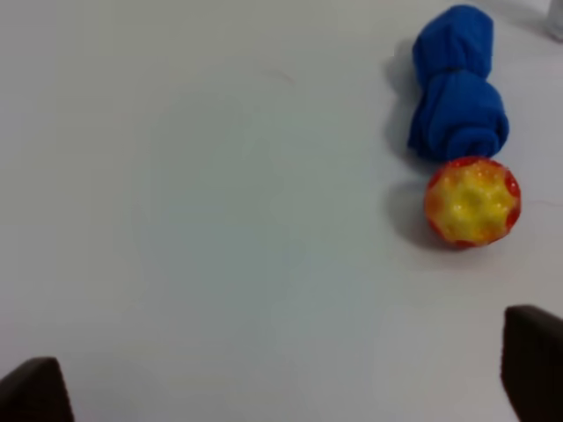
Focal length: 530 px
The camera sees the spot at (397, 267) at a depth of 16.5in.
The ball at (472, 201) sits 15.1in from the camera.
As the crow flies, the ball at (472, 201) to the spot at (221, 79) is 11.0in.
Taking depth into account, the spot at (347, 167) and the spot at (439, 321) are 6.1in apart.
As far as I can tell, the spot at (347, 167) is 18.7in from the camera.
The spot at (46, 41) sits deeper in the scene than the spot at (439, 321), by 7.0in.
The camera is separated from the spot at (221, 79) by 21.2in.
